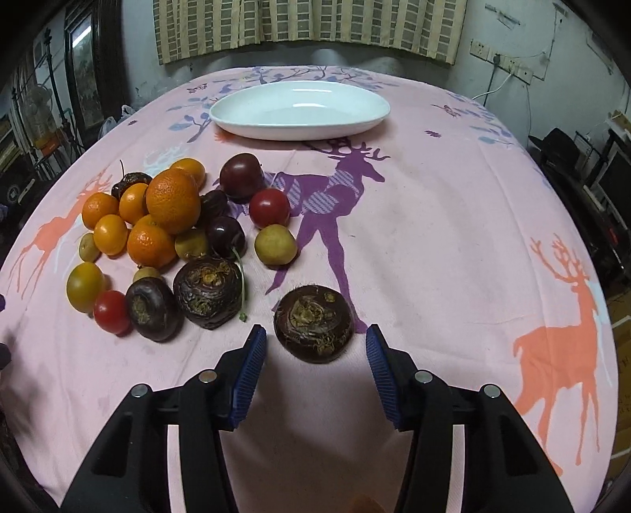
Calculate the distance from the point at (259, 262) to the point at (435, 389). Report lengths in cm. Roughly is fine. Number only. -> 13
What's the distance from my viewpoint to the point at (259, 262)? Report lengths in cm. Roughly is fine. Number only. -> 16
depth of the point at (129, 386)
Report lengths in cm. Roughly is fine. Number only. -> 10
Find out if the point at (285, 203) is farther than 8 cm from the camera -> Yes
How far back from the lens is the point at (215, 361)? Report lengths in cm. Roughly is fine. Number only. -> 12
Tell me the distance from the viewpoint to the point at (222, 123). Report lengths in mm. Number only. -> 229
